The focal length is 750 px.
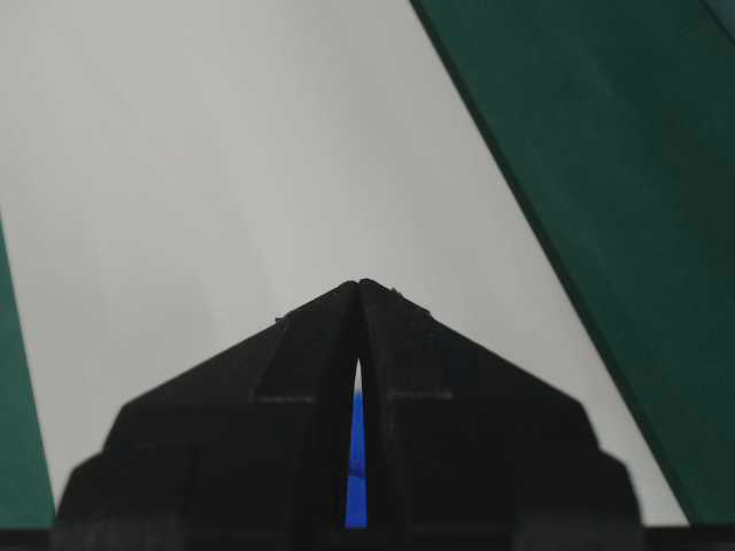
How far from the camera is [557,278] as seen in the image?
1.083 ft

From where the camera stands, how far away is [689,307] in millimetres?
321

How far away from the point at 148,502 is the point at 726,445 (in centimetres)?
28.8

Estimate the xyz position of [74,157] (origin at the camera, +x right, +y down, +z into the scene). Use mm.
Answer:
(-144, -64, 372)

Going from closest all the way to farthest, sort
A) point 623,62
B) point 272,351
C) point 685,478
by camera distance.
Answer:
point 272,351
point 685,478
point 623,62

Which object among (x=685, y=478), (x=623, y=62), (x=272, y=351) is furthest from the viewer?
(x=623, y=62)

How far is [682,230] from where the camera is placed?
336mm

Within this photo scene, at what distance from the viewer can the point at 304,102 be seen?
376 mm

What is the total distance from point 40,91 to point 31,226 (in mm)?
82

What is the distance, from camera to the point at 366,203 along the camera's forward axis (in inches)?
13.71

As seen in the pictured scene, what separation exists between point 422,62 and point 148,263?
0.557 ft

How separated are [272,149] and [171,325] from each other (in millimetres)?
100

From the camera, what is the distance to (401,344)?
0.344 ft

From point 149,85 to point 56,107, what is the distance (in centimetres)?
4.9

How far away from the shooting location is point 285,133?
1.210 ft

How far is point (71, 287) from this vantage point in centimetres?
34.2

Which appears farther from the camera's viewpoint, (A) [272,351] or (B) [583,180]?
(B) [583,180]

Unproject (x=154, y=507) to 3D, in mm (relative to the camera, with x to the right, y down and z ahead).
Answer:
(-18, 20, 66)

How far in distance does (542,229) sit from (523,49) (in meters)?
0.105

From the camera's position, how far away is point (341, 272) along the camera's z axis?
0.334 meters

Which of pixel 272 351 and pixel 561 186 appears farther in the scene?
pixel 561 186

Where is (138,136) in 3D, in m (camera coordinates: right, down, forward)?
(-0.113, -0.076, 0.375)
